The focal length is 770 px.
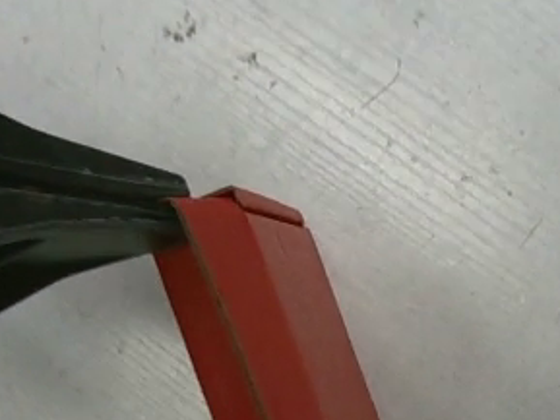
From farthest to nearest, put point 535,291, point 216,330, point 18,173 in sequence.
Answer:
point 535,291
point 216,330
point 18,173

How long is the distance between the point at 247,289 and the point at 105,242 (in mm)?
31

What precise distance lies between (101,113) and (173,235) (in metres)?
0.109

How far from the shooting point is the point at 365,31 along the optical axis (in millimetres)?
249

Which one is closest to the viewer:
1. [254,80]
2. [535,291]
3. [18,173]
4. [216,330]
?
[18,173]

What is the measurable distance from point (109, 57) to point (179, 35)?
0.081ft

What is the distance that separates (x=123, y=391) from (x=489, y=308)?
124 mm

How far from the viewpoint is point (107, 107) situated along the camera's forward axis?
265 millimetres

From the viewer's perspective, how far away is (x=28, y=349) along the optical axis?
0.869 feet

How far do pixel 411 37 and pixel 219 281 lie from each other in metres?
0.123

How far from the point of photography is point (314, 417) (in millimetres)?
165

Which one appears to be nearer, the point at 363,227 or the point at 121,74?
the point at 363,227

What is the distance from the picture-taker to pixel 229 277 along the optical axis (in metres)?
0.164

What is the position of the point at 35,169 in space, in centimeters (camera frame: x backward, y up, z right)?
(-14.4, 0.7, -4.4)

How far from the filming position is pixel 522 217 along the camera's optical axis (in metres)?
0.234

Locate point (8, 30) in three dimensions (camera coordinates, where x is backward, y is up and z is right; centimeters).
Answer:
(-27.5, 6.0, -9.1)

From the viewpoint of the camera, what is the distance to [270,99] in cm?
25.4

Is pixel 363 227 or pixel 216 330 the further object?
pixel 363 227

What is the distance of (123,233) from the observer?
16.1 centimetres

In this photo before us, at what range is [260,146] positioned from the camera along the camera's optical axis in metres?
0.254

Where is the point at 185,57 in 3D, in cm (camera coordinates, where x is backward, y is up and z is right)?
(-26.1, 5.0, -3.0)

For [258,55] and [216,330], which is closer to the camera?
[216,330]

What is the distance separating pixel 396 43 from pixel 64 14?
0.112 metres
